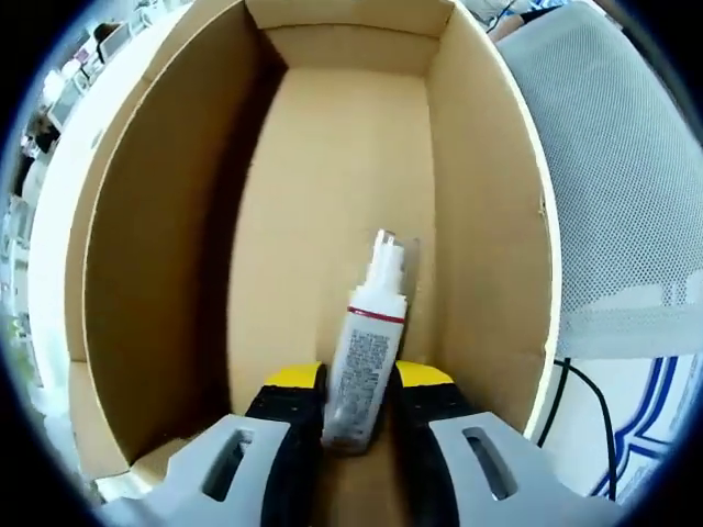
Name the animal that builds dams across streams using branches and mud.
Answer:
The beaver.
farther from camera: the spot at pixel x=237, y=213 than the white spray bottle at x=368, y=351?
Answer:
yes
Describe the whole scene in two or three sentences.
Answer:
A gripper with two fingers reaches into an open cardboard box and holds a white bottle with printed text on it. A grey mesh surface and a black cable are to the right of the box. A cluttered room is partly visible in the background on the left.
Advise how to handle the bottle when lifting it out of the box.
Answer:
Grip its body gently, avoiding the nozzle.
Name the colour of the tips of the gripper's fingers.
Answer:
The fingertips are yellow.
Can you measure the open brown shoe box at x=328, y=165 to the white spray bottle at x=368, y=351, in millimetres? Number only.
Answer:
113
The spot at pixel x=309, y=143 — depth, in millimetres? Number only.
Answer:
141
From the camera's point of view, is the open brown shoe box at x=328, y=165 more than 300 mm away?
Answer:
no
